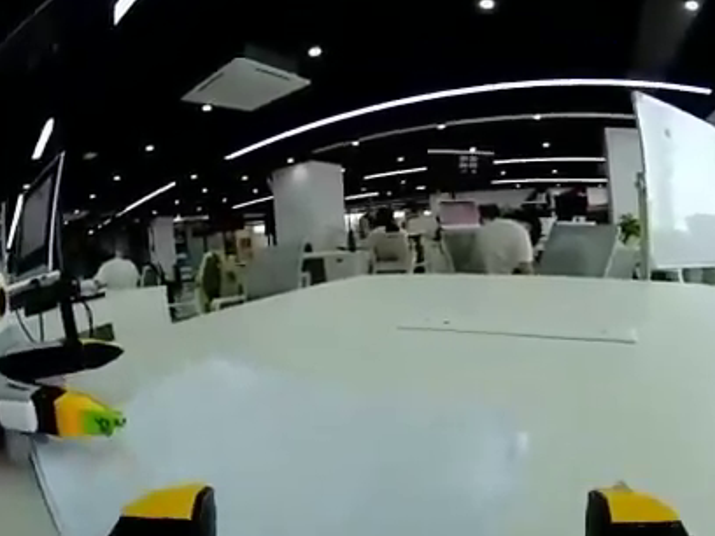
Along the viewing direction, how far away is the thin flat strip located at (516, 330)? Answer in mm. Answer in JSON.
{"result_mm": 408}

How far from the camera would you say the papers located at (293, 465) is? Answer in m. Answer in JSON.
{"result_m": 0.18}

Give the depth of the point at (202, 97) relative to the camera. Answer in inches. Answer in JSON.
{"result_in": 124}

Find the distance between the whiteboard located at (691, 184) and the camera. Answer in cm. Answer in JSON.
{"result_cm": 89}

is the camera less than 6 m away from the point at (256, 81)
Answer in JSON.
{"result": true}

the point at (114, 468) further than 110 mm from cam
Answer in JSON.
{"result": true}

